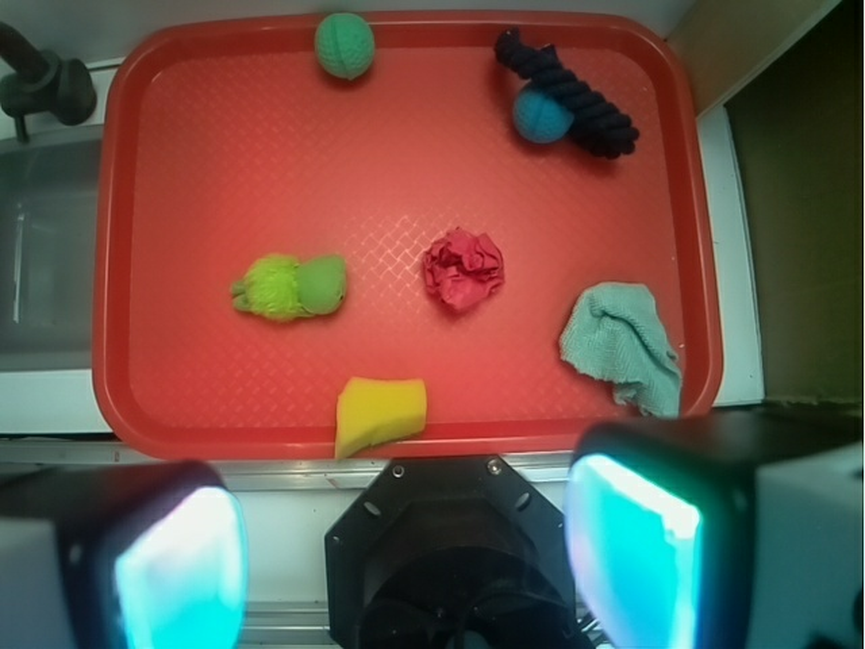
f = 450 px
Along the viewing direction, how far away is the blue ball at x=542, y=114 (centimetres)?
28.3 cm

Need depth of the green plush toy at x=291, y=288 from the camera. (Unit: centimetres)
27.6 cm

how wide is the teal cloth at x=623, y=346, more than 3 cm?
Yes

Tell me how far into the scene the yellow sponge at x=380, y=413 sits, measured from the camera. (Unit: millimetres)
273 mm

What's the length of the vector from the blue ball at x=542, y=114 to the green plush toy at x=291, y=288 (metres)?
0.196 m

